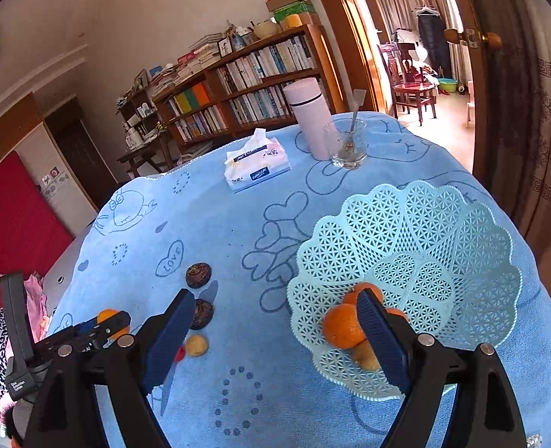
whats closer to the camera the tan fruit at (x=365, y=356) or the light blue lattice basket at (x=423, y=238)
tan fruit

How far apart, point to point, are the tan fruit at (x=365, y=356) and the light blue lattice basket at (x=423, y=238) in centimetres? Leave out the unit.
15.0

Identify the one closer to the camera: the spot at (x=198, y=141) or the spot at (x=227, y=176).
spot at (x=227, y=176)

